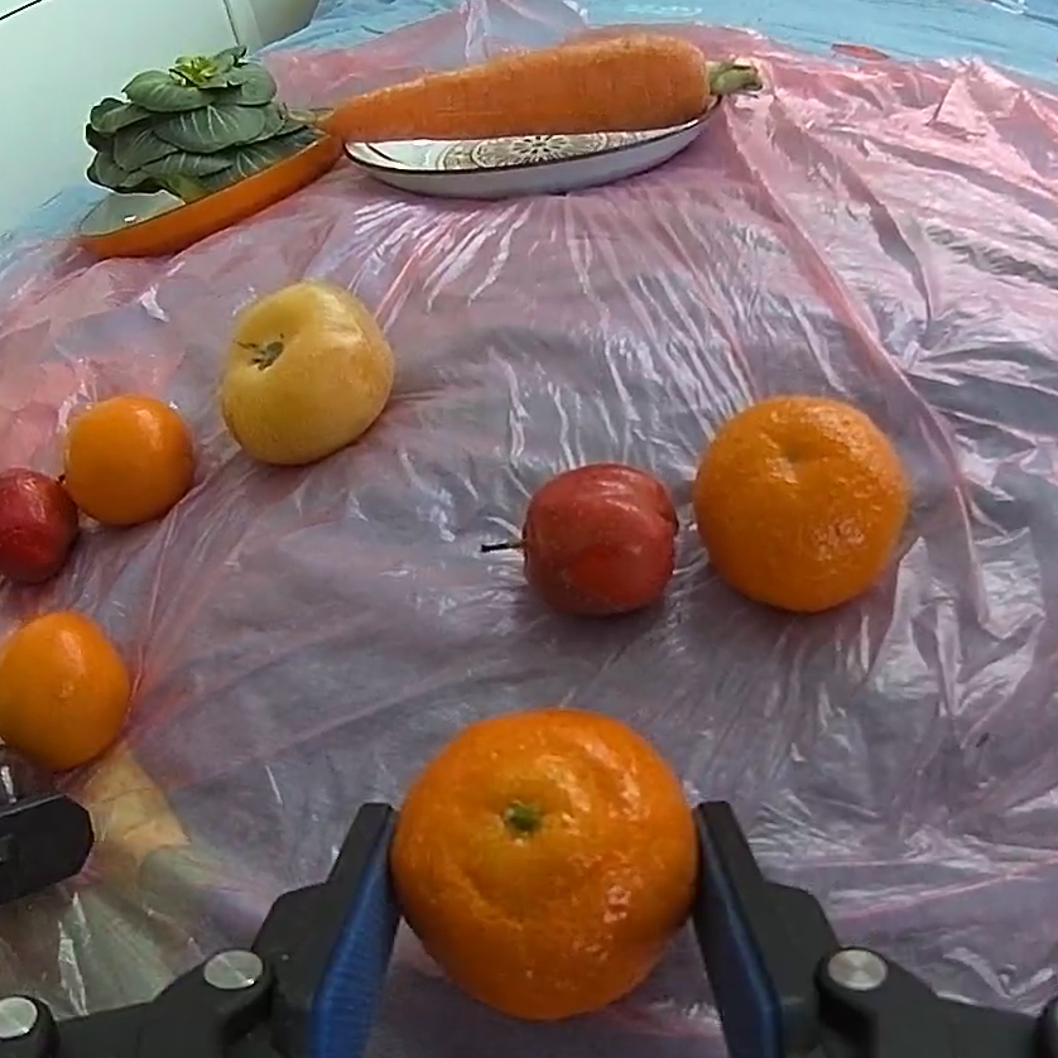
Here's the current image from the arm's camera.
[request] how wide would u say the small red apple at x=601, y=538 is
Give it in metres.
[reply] 0.031 m
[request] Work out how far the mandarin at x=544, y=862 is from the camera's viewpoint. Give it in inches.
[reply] 3.7 in
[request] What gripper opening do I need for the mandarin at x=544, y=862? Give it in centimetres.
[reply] 4.2 cm
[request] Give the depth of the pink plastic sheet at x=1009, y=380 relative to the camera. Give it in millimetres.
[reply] 170 mm
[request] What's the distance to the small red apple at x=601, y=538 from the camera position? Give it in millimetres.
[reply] 150 mm
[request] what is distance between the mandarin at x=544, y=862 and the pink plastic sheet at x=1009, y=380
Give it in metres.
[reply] 0.172 m
